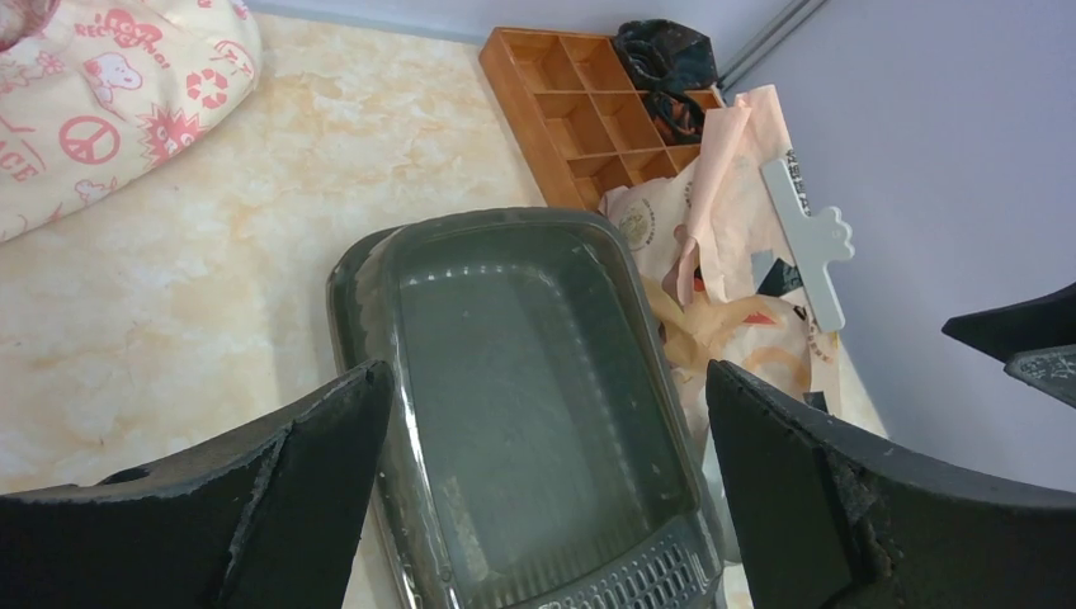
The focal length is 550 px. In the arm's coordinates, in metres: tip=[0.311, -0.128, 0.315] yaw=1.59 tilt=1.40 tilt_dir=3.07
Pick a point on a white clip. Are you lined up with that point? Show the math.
White clip: pixel (806, 235)
Spot straight below the gripper: (349, 516)
Gap right in the picture: about 0.287 m
Gap up in the picture: about 0.208 m
Picture right, in the arm's axes = (cos(yaw), sin(yaw)) = (cos(1.59), sin(1.59)) = (-0.019, 1.000)
Picture up, in the arm's axes = (-sin(yaw), cos(yaw)) = (-1.000, -0.019)
Move = gap right * picture right + gap up * picture up = 0.287 * (-0.019, 1.000) + 0.208 * (-1.000, -0.019) = (-0.213, 0.283) m
Target = tip + move = (0.311, -0.128) + (-0.213, 0.283) = (0.098, 0.155) m
Length of the move = sqrt((-0.213)^2 + 0.283^2) = 0.354 m
Lined up (within 0.02 m)? 0.354 >= 0.02, so no
